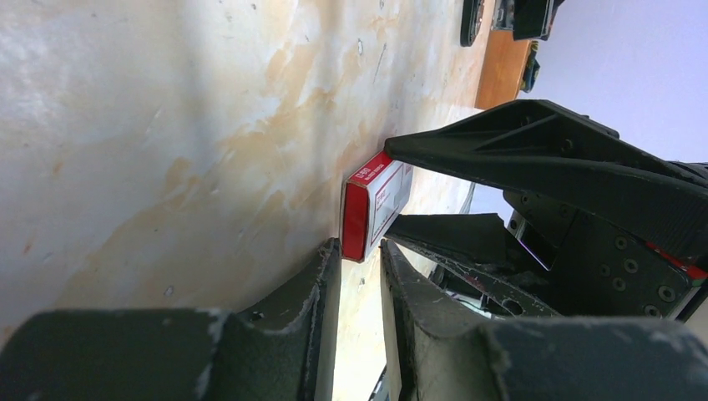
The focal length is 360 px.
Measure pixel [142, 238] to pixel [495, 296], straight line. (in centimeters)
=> 15.9 cm
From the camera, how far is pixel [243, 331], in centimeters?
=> 4.2 cm
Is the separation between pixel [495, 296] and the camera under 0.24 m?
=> Yep
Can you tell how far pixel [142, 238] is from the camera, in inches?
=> 2.7 in
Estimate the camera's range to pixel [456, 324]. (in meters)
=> 0.066 m
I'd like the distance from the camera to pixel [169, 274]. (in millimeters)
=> 76 mm
